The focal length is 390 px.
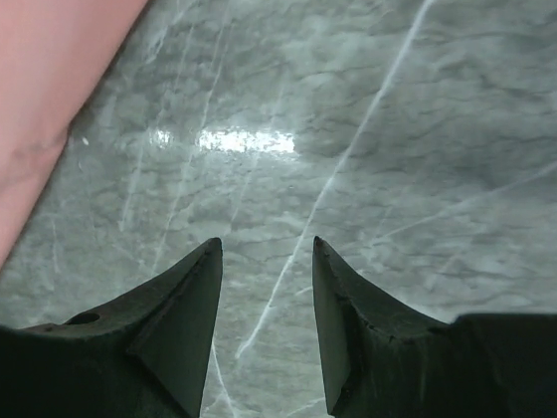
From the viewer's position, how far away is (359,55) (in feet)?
0.56

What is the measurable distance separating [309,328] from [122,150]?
15.7 cm

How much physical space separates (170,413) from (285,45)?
153mm

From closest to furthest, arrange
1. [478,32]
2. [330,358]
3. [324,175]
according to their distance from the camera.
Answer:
[330,358], [478,32], [324,175]

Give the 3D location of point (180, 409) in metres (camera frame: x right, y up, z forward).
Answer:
(-0.023, -0.048, 0.093)

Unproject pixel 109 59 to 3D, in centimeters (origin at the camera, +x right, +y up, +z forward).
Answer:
(-8.9, 7.9, 20.2)

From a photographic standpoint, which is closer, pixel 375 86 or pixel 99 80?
pixel 375 86

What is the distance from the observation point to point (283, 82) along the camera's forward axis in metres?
0.18

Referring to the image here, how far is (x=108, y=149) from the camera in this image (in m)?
0.23

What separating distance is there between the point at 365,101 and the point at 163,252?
0.16 m

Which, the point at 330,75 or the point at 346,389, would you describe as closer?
the point at 346,389

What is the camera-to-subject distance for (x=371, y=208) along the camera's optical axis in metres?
0.20

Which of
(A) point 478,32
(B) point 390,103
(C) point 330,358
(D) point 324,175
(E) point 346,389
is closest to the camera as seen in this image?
(E) point 346,389

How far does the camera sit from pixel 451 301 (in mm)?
213

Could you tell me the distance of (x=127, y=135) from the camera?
0.22 meters

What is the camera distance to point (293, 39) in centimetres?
17.5

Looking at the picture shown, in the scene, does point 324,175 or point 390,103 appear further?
point 324,175

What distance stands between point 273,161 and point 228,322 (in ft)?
0.40

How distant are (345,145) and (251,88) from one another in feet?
0.18

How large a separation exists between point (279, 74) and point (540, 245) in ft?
0.49

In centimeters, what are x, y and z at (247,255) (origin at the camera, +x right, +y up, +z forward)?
(-1.9, -2.8, 23.5)

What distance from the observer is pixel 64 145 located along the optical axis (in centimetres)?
23.6

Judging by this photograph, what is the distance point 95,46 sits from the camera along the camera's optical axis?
20.1cm
